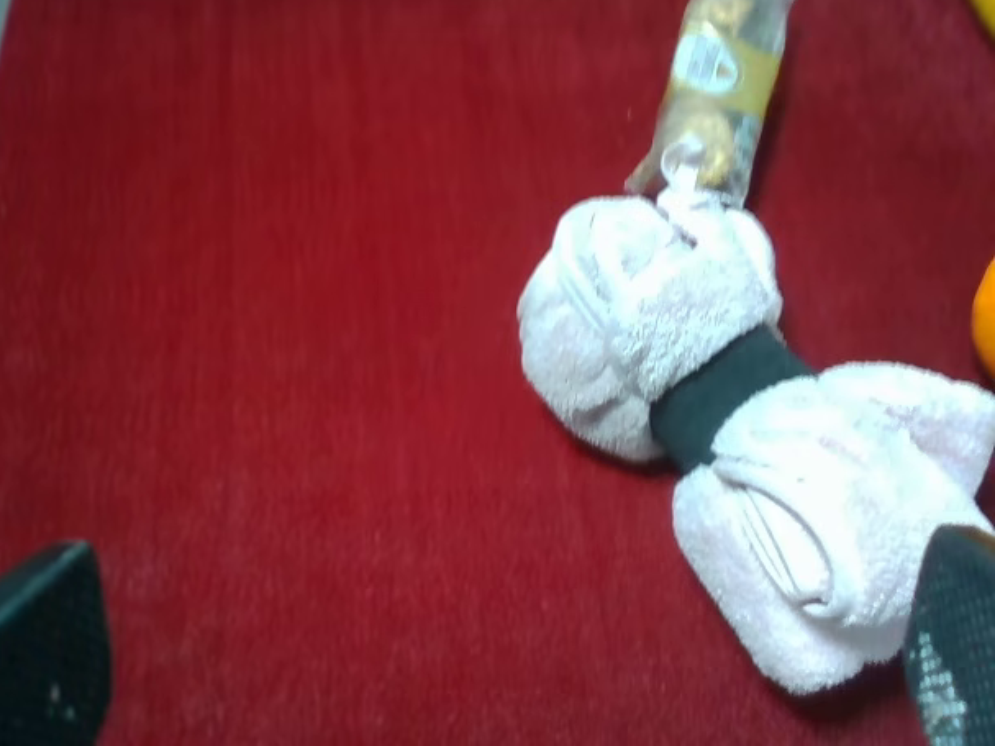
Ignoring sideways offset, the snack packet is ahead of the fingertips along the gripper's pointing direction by 0.376 metres.
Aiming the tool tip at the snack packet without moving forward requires 0.115 metres right and 0.037 metres up.
